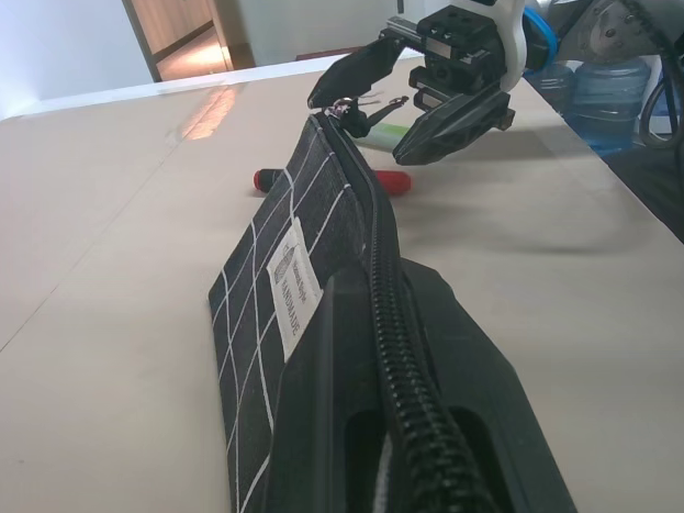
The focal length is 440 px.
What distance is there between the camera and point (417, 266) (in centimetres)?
8.4

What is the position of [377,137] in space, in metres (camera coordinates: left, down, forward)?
(-0.022, -0.074, 0.268)

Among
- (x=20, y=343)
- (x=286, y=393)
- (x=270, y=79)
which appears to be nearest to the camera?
(x=286, y=393)

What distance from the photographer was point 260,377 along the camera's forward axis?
0.517ft

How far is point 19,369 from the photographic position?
251 millimetres

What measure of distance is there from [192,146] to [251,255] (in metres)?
0.328

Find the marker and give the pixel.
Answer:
[272, 176]

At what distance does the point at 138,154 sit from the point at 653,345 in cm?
50.7

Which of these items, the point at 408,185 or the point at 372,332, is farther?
the point at 408,185

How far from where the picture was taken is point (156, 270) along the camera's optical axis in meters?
0.304

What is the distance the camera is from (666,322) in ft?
0.626

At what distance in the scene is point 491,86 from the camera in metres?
0.253

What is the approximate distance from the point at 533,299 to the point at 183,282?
0.692 feet

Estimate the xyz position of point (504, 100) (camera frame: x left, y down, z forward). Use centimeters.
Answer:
(-9.2, -8.9, 24.5)

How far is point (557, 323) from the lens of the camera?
0.201 meters

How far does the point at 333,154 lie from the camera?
0.156 metres

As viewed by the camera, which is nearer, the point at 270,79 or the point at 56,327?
the point at 56,327

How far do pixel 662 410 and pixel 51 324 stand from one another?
330 millimetres
